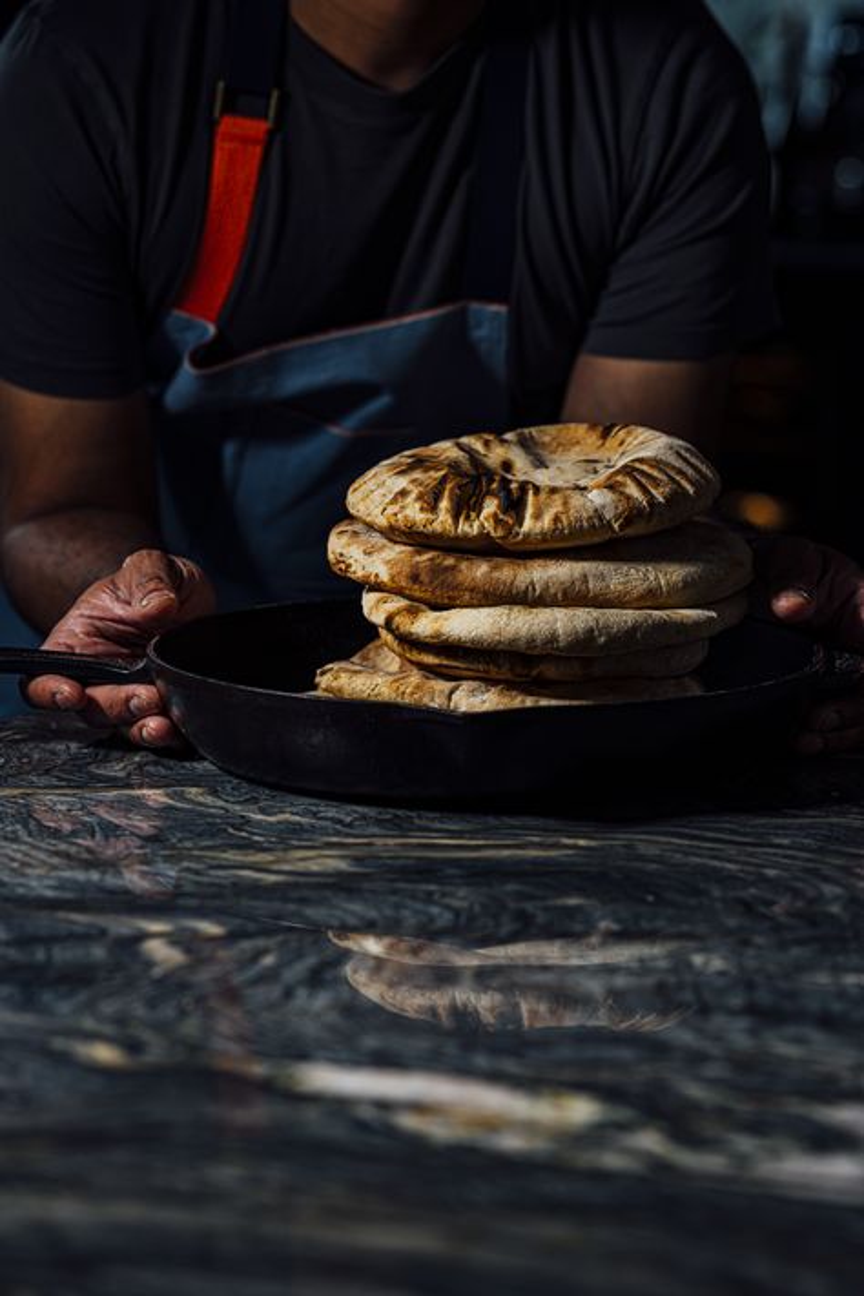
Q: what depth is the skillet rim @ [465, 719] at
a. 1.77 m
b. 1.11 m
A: b. 1.11 m
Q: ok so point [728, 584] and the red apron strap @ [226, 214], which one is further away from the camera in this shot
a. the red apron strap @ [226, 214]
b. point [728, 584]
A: a. the red apron strap @ [226, 214]
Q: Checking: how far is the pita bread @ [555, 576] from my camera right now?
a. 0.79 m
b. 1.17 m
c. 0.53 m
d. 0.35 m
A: b. 1.17 m
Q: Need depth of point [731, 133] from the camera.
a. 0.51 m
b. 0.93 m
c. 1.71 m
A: c. 1.71 m
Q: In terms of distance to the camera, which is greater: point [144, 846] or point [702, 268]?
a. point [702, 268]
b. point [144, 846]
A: a. point [702, 268]
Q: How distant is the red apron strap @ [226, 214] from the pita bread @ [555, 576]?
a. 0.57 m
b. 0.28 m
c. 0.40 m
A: a. 0.57 m
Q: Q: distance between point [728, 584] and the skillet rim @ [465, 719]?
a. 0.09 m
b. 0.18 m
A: b. 0.18 m
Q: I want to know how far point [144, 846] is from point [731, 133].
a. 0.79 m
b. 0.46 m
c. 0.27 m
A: a. 0.79 m
